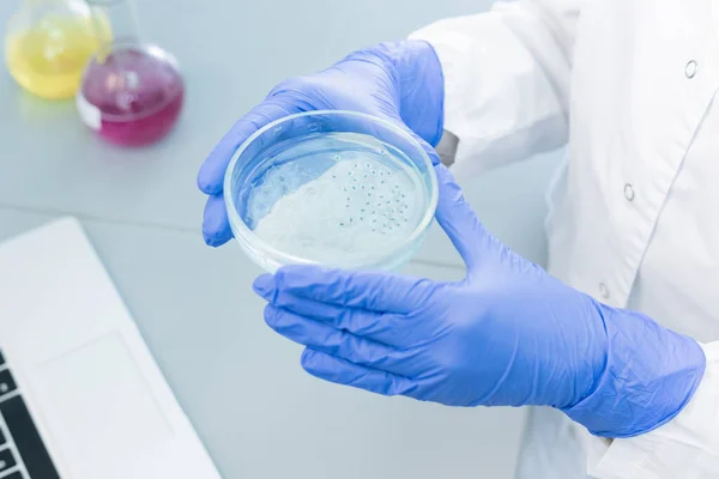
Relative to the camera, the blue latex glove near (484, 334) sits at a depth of 0.619 m.
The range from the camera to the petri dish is 0.623 m.
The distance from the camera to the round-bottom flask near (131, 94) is 0.856 m.
